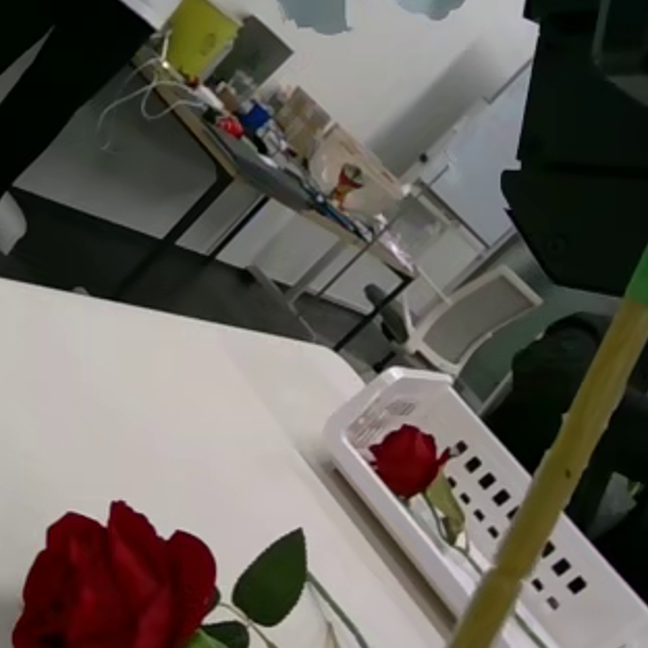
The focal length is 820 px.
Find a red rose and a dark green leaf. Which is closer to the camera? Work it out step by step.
Red rose: at (117, 617), depth ≈ 35.0 cm
Dark green leaf: at (277, 580), depth ≈ 43.3 cm
Depths: 35.0 < 43.3
Closer to the camera: red rose
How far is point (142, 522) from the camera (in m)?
0.39
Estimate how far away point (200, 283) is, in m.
3.51
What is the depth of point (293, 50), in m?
2.98
